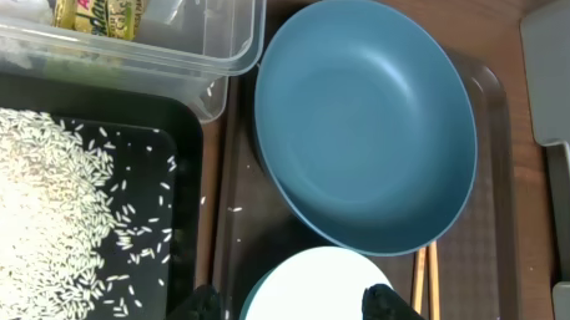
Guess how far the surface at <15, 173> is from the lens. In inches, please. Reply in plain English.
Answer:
The surface at <15, 173> lies at roughly 9.7 inches from the camera.
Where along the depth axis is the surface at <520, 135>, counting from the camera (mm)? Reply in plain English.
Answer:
The distance from the camera to the surface at <520, 135> is 450 millimeters.
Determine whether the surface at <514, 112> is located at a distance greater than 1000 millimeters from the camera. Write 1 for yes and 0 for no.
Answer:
0
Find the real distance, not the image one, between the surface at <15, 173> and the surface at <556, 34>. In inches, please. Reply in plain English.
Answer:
The straight-line distance between the surface at <15, 173> and the surface at <556, 34> is 20.9 inches.
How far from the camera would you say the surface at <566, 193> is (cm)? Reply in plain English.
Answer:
From the viewpoint of this photo, the surface at <566, 193> is 42.5 centimeters away.
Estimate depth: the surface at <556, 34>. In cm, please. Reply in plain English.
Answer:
The depth of the surface at <556, 34> is 44.7 centimeters.
